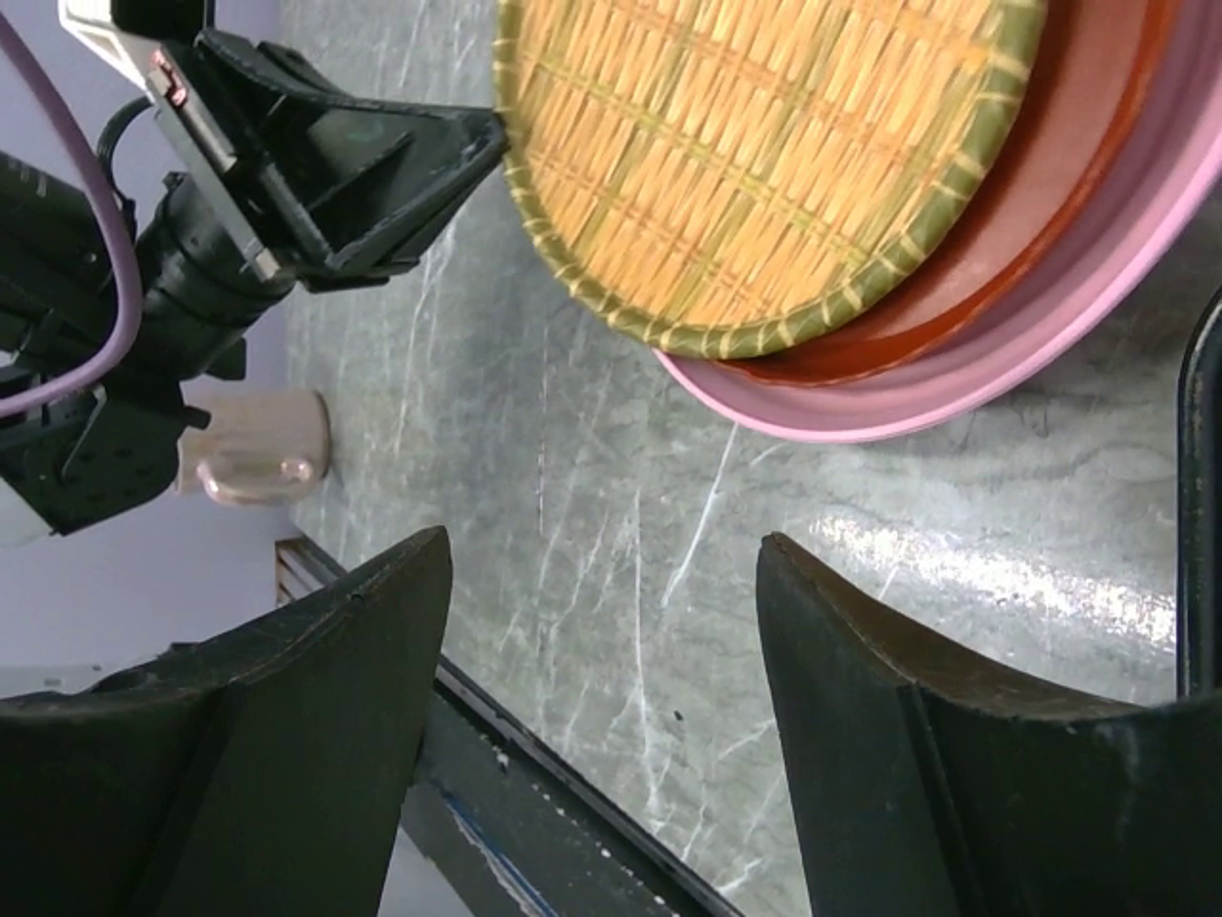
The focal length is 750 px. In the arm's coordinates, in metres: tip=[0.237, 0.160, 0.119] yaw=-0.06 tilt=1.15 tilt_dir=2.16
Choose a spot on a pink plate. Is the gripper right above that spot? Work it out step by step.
Pink plate: at (1165, 172)
Going straight down, the gripper lands at: (918, 506)
Offset right in the picture ~ 0.063 m
Offset up in the picture ~ 0.076 m
Picture right, in the arm's axes = (cos(yaw), sin(yaw)) = (cos(-0.06), sin(-0.06)) = (0.998, -0.060)
Picture up, in the arm's axes = (-sin(yaw), cos(yaw)) = (0.060, 0.998)
Move = offset right * picture right + offset up * picture up = 0.063 * (0.998, -0.060) + 0.076 * (0.060, 0.998) = (0.067, 0.072) m
Target = tip + move = (0.237, 0.160) + (0.067, 0.072) = (0.304, 0.232) m
Length of the move = sqrt(0.067**2 + 0.072**2) = 0.098 m
Lined up (within 0.02 m)? 0.098 >= 0.02, so no
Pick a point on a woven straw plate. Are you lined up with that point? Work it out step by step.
Woven straw plate: at (732, 170)
Going straight down, the gripper lands at: (918, 506)
Offset right in the picture ~ -0.051 m
Offset up in the picture ~ 0.102 m
Picture right, in the arm's axes = (cos(yaw), sin(yaw)) = (cos(-0.06), sin(-0.06)) = (0.998, -0.060)
Picture up, in the arm's axes = (-sin(yaw), cos(yaw)) = (0.060, 0.998)
Move = offset right * picture right + offset up * picture up = -0.051 * (0.998, -0.060) + 0.102 * (0.060, 0.998) = (-0.045, 0.105) m
Target = tip + move = (0.237, 0.160) + (-0.045, 0.105) = (0.192, 0.265) m
Length of the move = sqrt((-0.045)**2 + 0.105**2) = 0.114 m
Lined up (within 0.02 m)? 0.114 >= 0.02, so no
